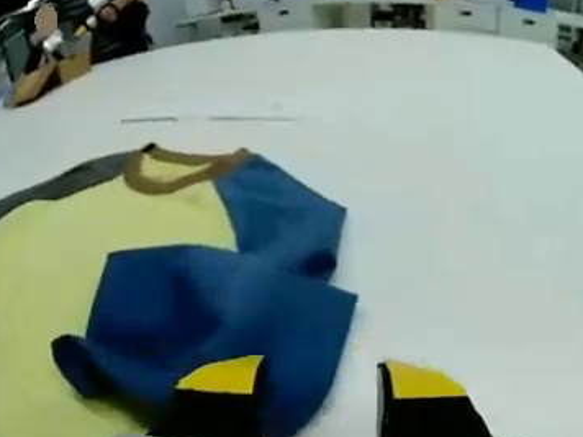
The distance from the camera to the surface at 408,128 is 31.8 cm.
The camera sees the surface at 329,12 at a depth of 218.8 cm.
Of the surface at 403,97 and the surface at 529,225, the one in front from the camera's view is the surface at 529,225.
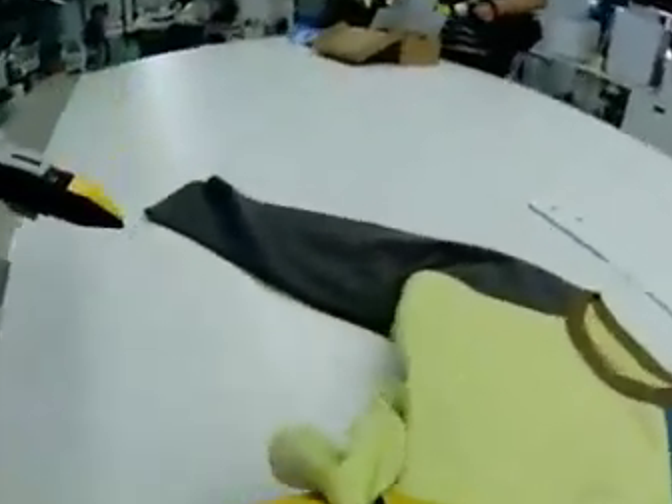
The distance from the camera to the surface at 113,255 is 37.0 cm.
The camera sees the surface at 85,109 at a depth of 86.7 cm.
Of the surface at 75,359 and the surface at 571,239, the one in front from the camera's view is the surface at 75,359.
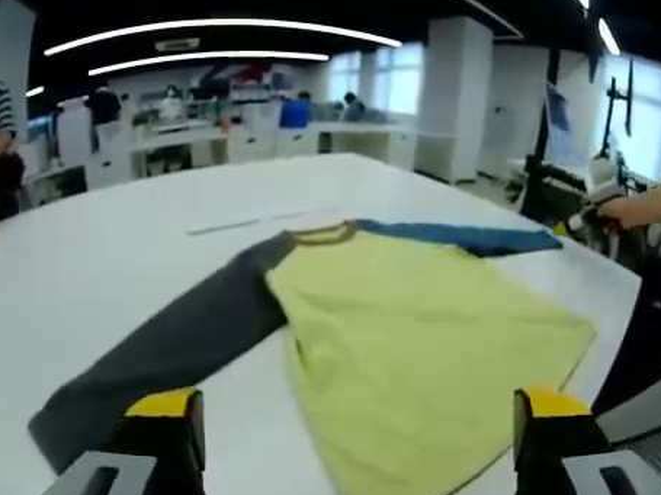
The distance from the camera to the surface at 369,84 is 516.5 cm.
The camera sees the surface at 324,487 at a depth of 16.2 cm.
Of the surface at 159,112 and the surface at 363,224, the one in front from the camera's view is the surface at 363,224.
